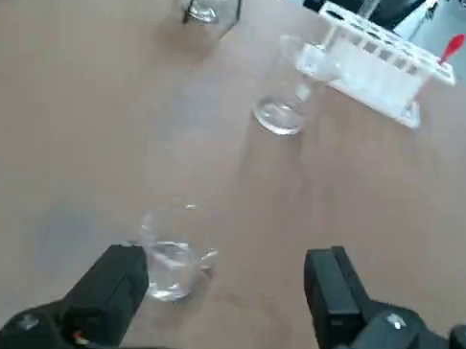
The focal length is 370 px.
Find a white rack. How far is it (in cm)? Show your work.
Pixel: (384, 70)
Edge pixels: (359, 100), (394, 33)
Apparent size = sqrt((394 - 359)**2 + (100 - 33)**2) = 76 px
True size ~ 11.7 cm
Distance from the camera = focal length * true size / apparent size = 370 * 11.7 / 76 = 57.0 cm
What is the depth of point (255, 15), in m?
0.700
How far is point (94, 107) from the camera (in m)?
0.380
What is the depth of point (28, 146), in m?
0.319
